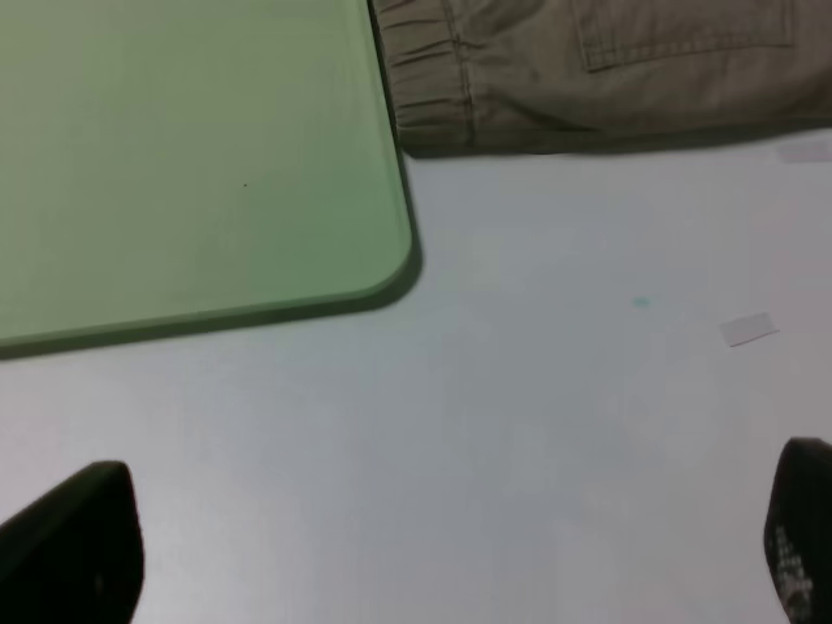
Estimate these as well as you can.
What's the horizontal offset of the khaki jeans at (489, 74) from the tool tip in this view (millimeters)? 37 to the right
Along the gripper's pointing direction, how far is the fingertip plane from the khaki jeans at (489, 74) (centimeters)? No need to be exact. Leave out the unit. 37
